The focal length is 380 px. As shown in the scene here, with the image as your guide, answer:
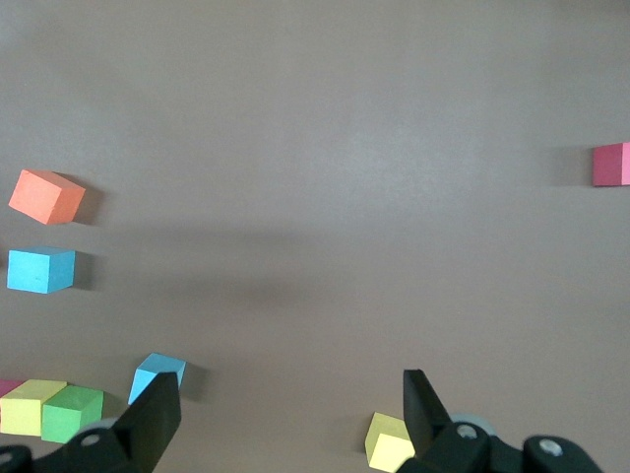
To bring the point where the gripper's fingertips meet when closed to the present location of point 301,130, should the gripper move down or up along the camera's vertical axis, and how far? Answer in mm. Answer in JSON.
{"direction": "up", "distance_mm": 226}

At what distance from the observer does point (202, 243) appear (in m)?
0.613

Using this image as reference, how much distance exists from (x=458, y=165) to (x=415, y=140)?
77mm

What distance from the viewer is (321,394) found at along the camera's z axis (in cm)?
63.9

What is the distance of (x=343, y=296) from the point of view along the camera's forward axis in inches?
24.36

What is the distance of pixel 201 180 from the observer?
0.602 metres

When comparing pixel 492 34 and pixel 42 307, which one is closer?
pixel 492 34

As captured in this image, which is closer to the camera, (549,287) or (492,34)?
(492,34)

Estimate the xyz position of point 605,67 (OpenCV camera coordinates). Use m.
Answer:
(0.437, -0.258, 0.572)

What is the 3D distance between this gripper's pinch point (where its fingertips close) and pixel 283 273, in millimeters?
454

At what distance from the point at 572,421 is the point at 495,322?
222mm

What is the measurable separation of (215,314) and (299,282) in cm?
15.0

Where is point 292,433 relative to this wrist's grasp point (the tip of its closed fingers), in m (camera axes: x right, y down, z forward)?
(-0.031, 0.273, 0.484)

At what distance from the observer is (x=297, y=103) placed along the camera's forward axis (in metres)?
0.587

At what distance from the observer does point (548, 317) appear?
0.618m

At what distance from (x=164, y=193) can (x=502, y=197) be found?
21.04 inches

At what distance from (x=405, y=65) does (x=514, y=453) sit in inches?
22.83

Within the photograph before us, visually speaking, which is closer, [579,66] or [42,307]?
[579,66]

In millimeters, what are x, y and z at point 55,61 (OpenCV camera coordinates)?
(-406, -273, 585)

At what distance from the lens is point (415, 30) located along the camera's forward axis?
1.877 feet

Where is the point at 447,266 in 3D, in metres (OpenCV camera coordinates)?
(0.209, 0.046, 0.611)

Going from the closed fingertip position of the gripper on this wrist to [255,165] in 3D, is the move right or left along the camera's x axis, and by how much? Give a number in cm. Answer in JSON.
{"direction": "left", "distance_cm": 8.6}

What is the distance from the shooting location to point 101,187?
1.988 feet

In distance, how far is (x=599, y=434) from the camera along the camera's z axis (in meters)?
0.640

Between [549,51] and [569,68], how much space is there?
40 millimetres
